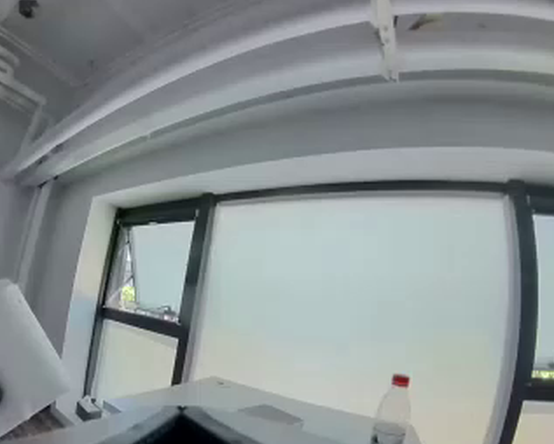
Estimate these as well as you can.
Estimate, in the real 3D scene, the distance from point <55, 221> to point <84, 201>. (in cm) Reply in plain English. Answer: My estimate is 54 cm.
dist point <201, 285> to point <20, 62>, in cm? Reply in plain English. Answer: Around 294 cm, point to point.
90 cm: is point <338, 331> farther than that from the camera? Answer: Yes
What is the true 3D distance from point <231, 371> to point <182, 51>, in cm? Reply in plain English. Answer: 163 cm
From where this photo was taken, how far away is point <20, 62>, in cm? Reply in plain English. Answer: Somewhere near 172 cm.
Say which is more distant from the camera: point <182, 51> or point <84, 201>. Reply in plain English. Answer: The farther one is point <84, 201>.
